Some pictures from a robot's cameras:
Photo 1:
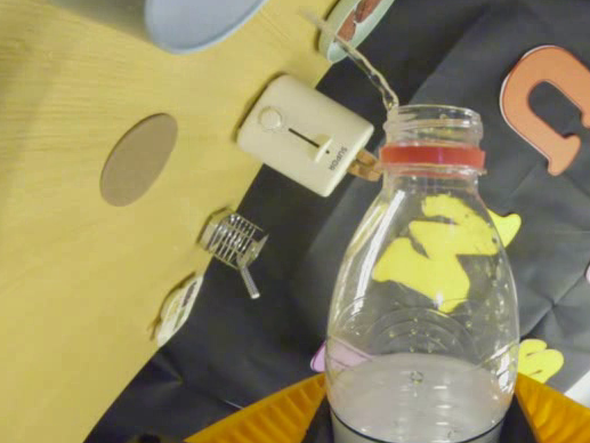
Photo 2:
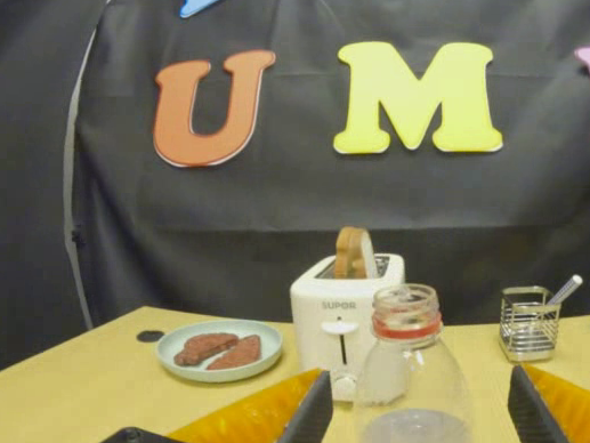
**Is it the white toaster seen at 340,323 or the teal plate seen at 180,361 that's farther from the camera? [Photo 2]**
The teal plate

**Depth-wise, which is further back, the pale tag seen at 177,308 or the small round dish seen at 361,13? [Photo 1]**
The pale tag

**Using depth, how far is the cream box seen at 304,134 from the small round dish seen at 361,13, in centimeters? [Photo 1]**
~25.9 cm

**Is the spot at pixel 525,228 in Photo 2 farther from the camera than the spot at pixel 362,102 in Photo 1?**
Nope

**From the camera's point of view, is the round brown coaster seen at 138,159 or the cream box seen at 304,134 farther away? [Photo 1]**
The cream box

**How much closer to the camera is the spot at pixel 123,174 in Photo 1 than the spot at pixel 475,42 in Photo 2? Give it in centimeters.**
36.6 cm

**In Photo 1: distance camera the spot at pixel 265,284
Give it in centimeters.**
~96.4 cm

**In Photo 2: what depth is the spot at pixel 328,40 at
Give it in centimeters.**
~76.2 cm

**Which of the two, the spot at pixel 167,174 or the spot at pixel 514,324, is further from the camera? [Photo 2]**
The spot at pixel 167,174

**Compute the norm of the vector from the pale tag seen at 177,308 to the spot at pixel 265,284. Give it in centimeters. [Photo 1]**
~33.4 cm

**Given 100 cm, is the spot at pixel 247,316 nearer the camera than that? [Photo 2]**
Yep

